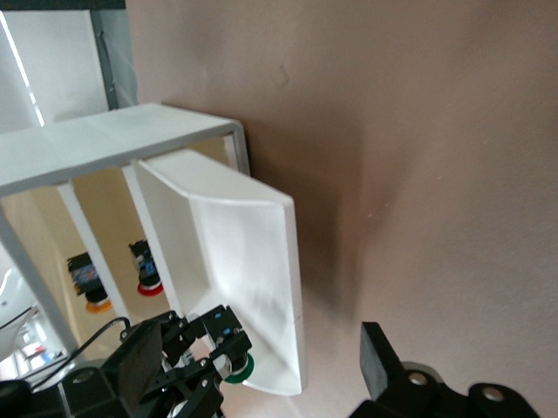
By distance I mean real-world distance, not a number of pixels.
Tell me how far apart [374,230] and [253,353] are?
256 mm

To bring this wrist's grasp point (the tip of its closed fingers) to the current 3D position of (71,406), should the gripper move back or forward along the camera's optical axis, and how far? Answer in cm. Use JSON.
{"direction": "back", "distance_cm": 7.1}

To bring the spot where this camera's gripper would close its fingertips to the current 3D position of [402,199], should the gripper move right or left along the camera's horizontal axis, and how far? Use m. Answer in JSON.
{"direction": "right", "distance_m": 0.114}

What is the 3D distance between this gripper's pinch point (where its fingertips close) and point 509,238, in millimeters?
183

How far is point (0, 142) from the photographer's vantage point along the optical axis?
1.609 feet

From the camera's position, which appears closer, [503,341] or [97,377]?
[97,377]

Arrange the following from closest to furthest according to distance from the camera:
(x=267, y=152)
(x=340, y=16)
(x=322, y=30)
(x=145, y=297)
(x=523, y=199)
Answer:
(x=523, y=199) < (x=340, y=16) < (x=322, y=30) < (x=267, y=152) < (x=145, y=297)

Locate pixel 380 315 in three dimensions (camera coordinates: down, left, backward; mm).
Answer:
(112, -107, -365)

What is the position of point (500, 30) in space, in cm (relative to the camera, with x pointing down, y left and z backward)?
(-10.6, -12.6, -19.4)

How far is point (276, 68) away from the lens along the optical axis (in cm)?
36.6

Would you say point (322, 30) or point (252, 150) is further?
point (252, 150)

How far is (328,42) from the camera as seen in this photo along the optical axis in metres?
0.298

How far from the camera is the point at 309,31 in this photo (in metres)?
0.312

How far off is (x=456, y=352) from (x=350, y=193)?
173 millimetres

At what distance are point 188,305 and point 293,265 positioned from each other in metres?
0.277

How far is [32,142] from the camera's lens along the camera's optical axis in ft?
1.544

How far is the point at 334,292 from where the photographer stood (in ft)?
1.383

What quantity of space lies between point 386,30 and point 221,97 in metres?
0.290

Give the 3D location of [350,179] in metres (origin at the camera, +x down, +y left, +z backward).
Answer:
(-0.032, -0.067, -0.333)

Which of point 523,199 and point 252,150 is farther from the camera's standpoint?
point 252,150

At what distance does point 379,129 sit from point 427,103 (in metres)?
0.048

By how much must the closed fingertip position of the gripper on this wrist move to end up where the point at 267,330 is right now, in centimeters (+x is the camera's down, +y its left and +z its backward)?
(9.0, 0.9, -27.3)

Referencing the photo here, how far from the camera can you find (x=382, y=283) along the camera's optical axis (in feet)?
1.133

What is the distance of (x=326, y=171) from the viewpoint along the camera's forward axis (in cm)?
35.7

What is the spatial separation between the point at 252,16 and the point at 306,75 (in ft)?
0.346

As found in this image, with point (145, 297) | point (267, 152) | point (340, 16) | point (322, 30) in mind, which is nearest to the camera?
point (340, 16)

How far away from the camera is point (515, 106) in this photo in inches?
7.90
